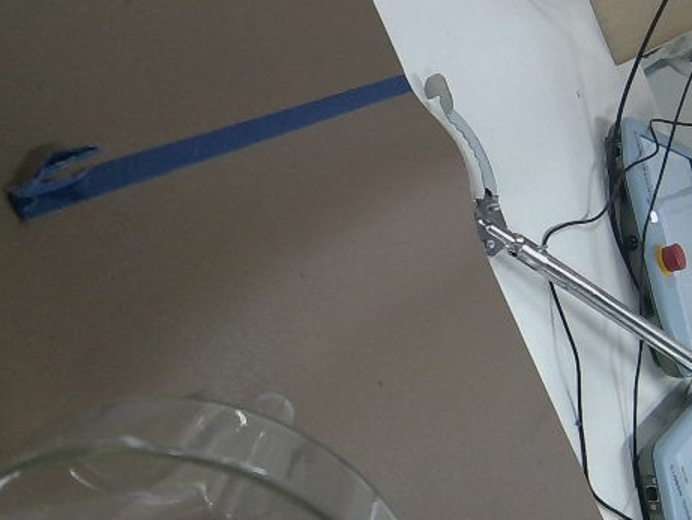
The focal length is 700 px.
Query: How far does the camera sit from the spot at x=688, y=380?
(a) 38.0 cm
(b) 18.4 cm
(c) 78.5 cm
Result: (c) 78.5 cm
Query: how far is the spot at x=688, y=380 from the spot at x=144, y=486 in real life
(a) 111.2 cm
(b) 31.6 cm
(c) 73.1 cm
(d) 48.0 cm
Result: (c) 73.1 cm
Query: Estimate how far from the lens the spot at x=144, y=486 is.
(a) 12.8 cm
(b) 22.0 cm
(c) 7.4 cm
Result: (b) 22.0 cm
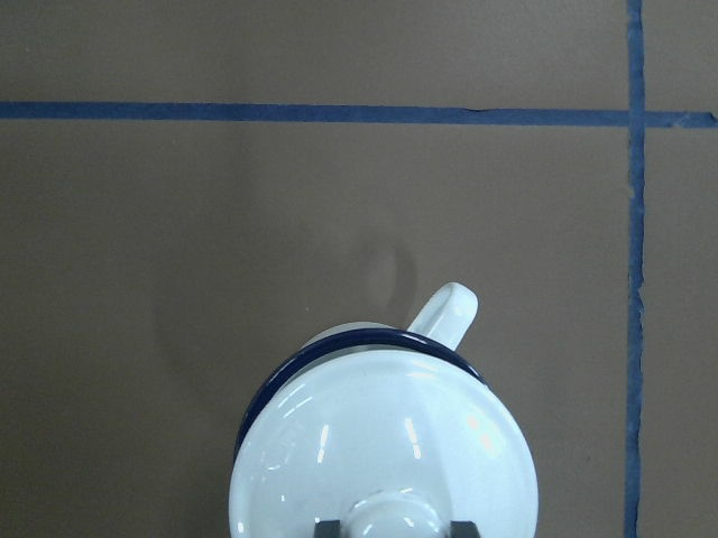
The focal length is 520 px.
Query: How far does the camera sit from the spot at x=540, y=278?
(a) 31.0 cm
(b) 20.8 cm
Result: (a) 31.0 cm
Query: how far is the spot at x=463, y=44 from the spot at x=189, y=161 in real life
(a) 17.5 cm
(b) 10.0 cm
(c) 5.7 cm
(d) 30.8 cm
Result: (a) 17.5 cm
Query: Estimate how far from the lens the spot at x=352, y=198 is.
(a) 30.6 cm
(b) 12.6 cm
(c) 19.6 cm
Result: (a) 30.6 cm
